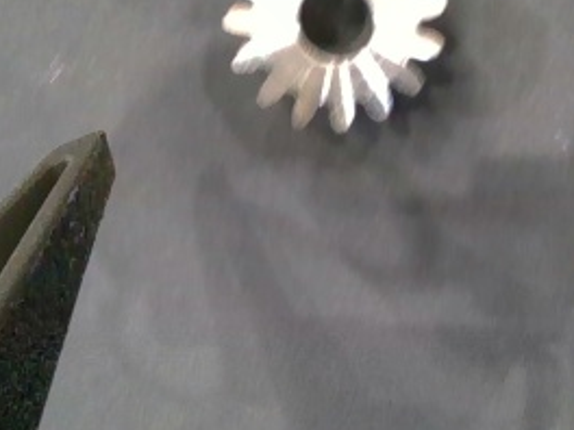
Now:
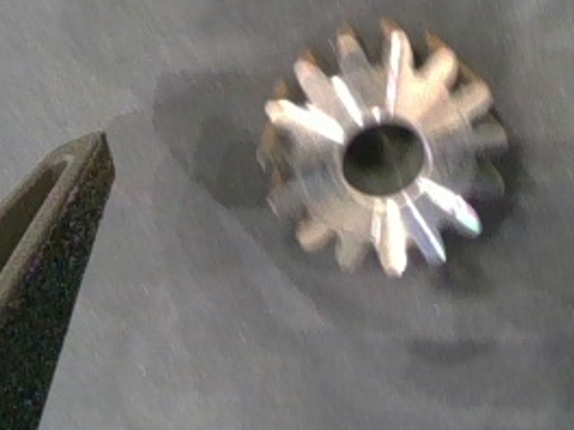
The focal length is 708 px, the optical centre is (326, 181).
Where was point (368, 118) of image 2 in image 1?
out of view
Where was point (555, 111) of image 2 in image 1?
[491, 0]
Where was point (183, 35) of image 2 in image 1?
out of view
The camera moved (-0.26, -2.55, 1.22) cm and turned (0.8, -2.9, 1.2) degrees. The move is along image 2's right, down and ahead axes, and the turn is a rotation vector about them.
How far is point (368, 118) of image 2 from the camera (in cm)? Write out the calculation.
In image 1: out of view, so can't triangulate
Depth by eye ≈ 12.3 cm
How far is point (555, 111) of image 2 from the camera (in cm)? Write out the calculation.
In image 1: (491, 0)
Lens distortion: small
With the camera's turn undone = (491, 0) rotated by (-0.8, 2.9, -1.2) degrees = (525, 4)
Shift in y = 4 - 111 = -107 px
Pixels from centre = 4 - 181 = -177 px
Depth = (focal length × move down - pixels from centre × move ahead) / shift = (708 × (-2.55) - (-177) × 1.22) / (-107) = (-1805.4 - (-215.94)) / (-107) = -1589.46 / (-107) = 14.9 cm
